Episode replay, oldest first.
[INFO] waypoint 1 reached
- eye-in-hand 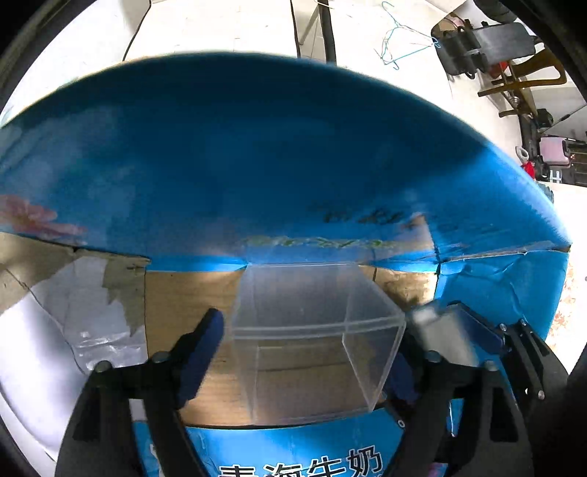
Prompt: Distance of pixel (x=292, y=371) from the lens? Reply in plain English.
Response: Roughly 150 millimetres.

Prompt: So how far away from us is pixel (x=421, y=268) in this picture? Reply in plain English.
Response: Looks like 152 millimetres.

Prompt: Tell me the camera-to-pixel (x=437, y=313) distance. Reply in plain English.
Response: Looks like 84 millimetres.

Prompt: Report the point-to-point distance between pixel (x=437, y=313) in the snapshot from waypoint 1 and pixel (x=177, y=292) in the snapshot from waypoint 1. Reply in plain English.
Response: About 140 millimetres apart.

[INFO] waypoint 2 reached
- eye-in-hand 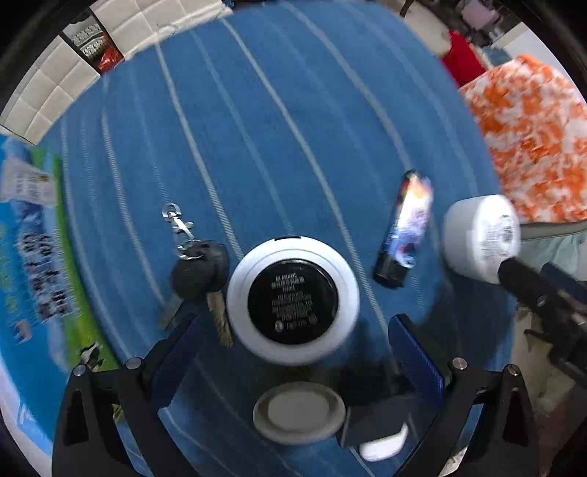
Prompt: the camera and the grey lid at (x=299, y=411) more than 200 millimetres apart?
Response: no

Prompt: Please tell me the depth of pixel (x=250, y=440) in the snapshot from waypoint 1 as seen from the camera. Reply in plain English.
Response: Depth: 140 millimetres.

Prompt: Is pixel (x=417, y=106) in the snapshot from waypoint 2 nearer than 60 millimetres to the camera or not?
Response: no

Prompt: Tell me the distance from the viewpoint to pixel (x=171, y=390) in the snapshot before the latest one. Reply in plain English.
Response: Roughly 54 millimetres from the viewpoint.

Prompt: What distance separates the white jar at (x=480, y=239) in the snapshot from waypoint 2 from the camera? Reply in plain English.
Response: That's 113 millimetres.

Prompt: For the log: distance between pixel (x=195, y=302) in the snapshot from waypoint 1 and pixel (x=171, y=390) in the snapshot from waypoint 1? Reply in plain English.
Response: 76 millimetres

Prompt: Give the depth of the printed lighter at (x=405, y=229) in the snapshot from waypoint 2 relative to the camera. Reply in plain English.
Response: Around 135 millimetres.

